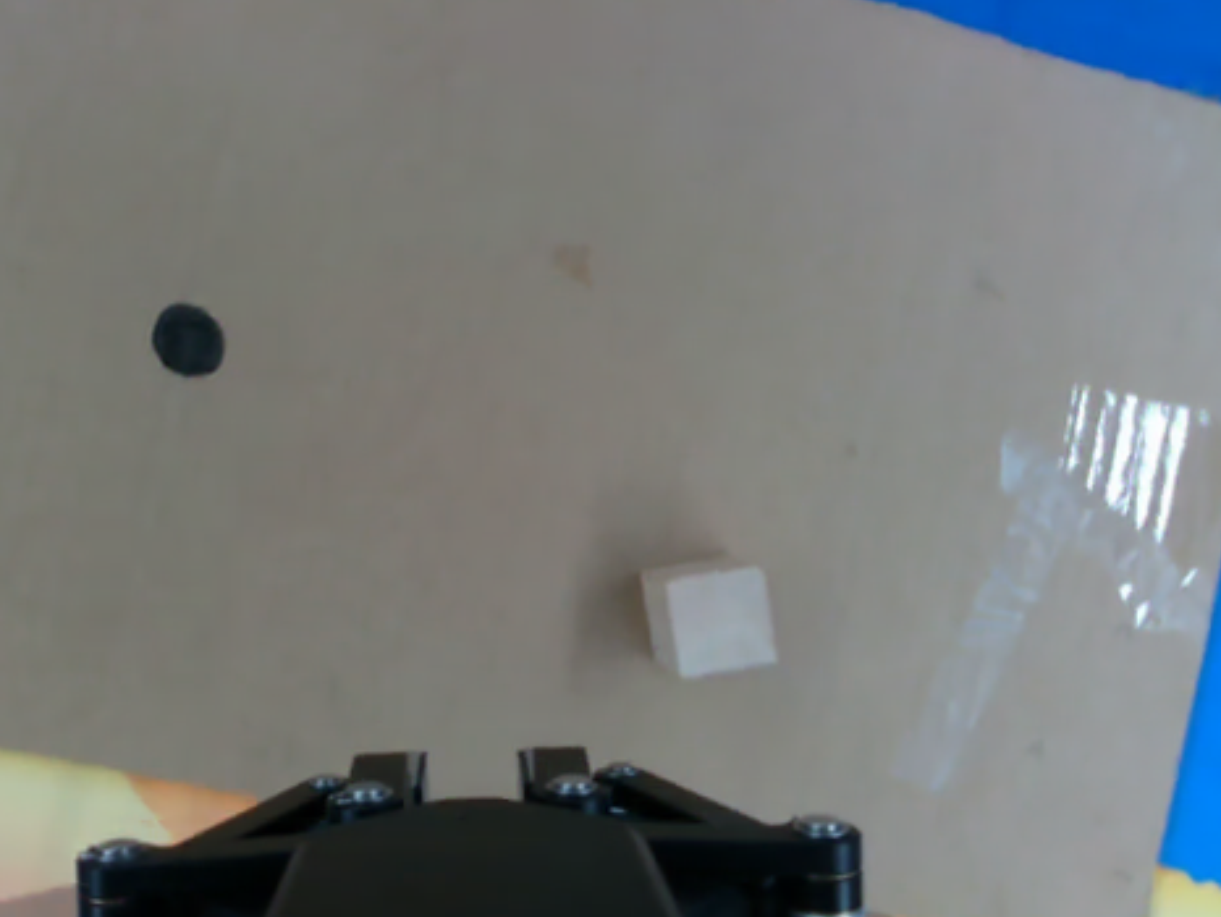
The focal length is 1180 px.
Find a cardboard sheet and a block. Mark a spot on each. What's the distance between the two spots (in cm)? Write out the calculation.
Cardboard sheet: at (656, 260), depth ≈ 38.2 cm
Block: at (708, 596), depth ≈ 35.2 cm
Difference in the image plane ≈ 10.6 cm
Depth difference = 38.2 - 35.2 = 3.0 cm
Straight-line distance = sqrt(difference in the image plane^2 + depth difference^2) = sqrt(10.6^2 + 3.0^2) = 11.0 cm
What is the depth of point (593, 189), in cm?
38.0
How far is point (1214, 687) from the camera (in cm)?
40.6
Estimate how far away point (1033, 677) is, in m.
0.396
